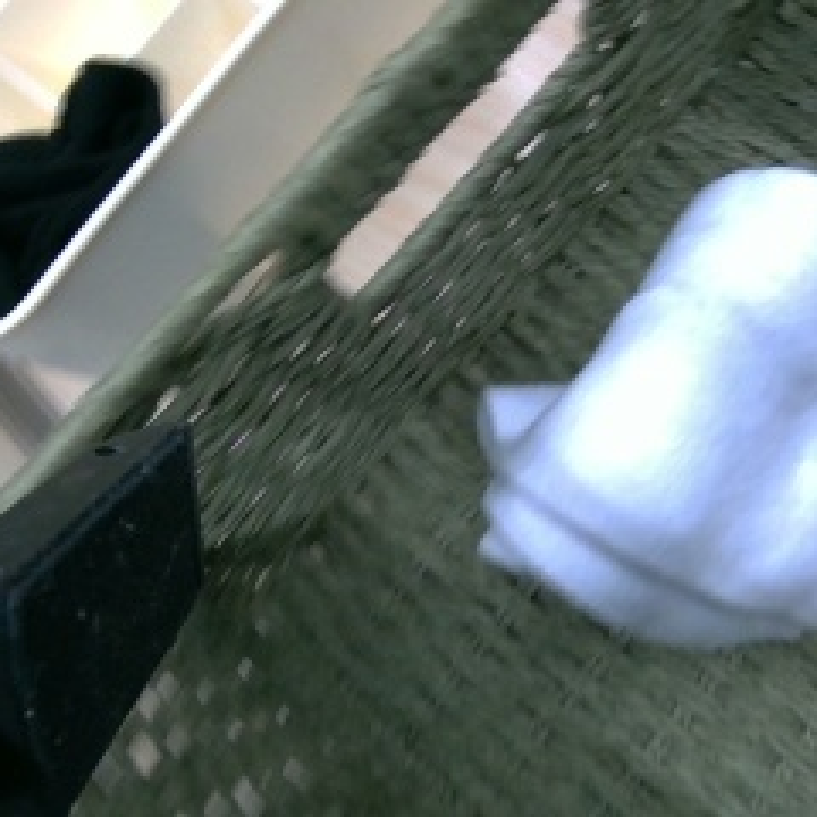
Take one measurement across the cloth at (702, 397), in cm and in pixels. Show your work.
Real span: about 9.9 cm
Endpoints: (623, 627), (782, 167)
Apparent span = sqrt((782 - 623)^2 + (627 - 167)^2) = 487 px
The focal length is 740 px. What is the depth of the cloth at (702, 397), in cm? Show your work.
Depth = focal length * real span / apparent span = 740 * 9.9 / 487 = 15.0 cm
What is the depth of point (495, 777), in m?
0.200
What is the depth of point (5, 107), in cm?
25.8
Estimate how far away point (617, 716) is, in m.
0.197
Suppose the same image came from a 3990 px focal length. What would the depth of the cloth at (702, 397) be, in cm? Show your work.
Depth = focal length * real span / apparent span = 3990 * 9.9 / 487 = 81.1 cm
